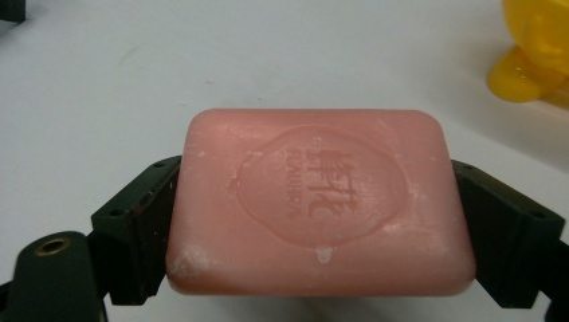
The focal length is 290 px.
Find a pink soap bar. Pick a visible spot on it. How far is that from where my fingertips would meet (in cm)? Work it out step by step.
Where the fingertips would meet: pixel (307, 177), depth ~ 11.2 cm
Pink soap bar: pixel (318, 208), depth ~ 7.2 cm
Forward = object depth - fingertip depth = 7.2 - 11.2 = -4.0 cm
Right of the fingertips ~ 0.0 cm
Down from the fingertips ~ 0.5 cm
Straight-line distance = sqrt(forward**2 + right**2 + down**2) = sqrt((-4.0)**2 + 0.0**2 + 0.5**2) = 4.0 cm
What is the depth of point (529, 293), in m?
0.067
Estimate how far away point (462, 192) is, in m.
0.080
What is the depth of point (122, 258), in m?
0.065
